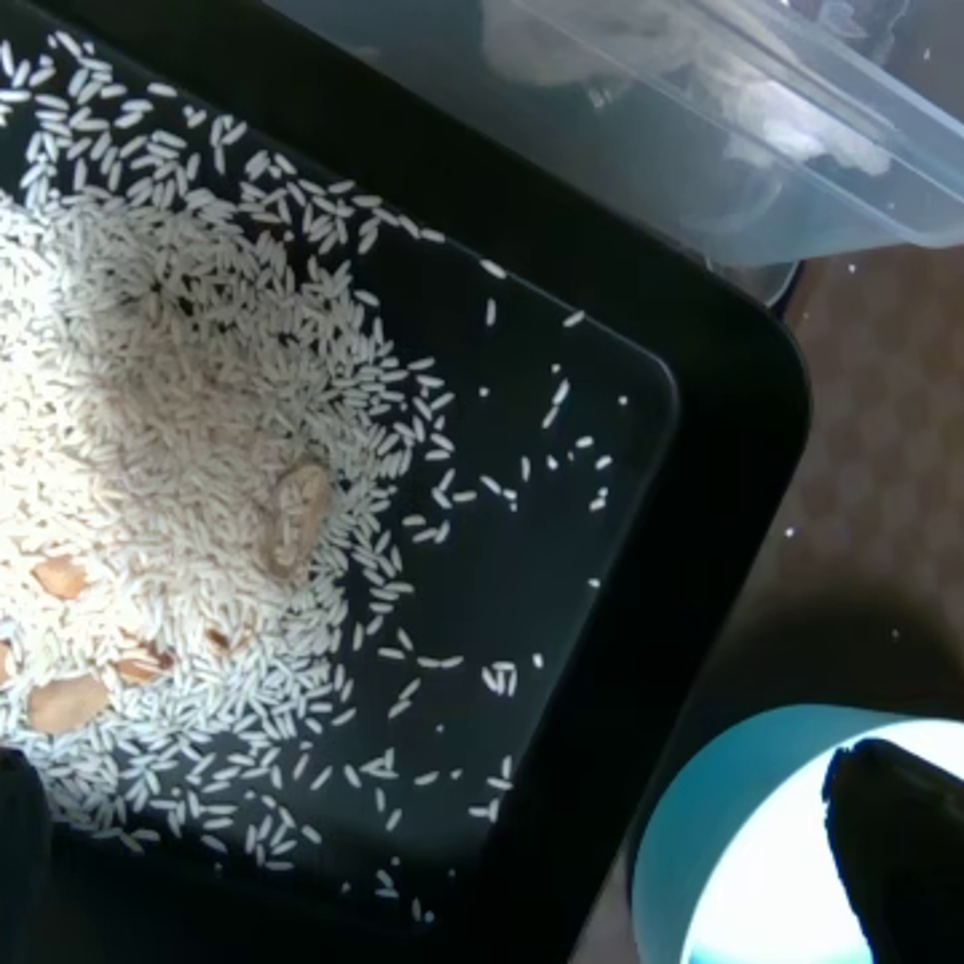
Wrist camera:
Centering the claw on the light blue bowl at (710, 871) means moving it 3 in to the right and 4 in down.
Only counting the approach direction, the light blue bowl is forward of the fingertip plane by 3 in.
